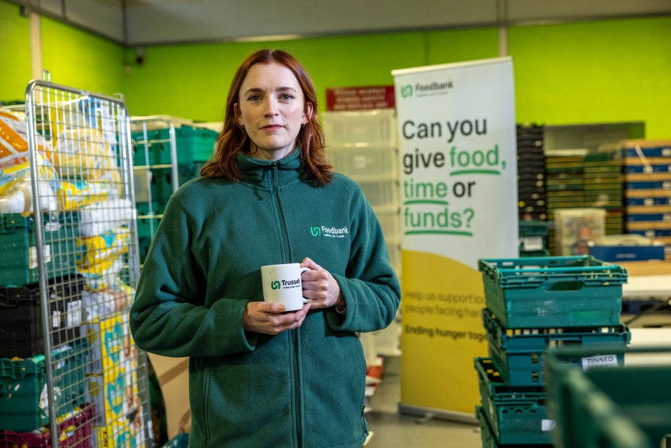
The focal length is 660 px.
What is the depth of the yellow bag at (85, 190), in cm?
297.9
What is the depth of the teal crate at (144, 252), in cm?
472.7
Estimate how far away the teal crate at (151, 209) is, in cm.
464.1
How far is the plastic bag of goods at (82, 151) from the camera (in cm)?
301.0
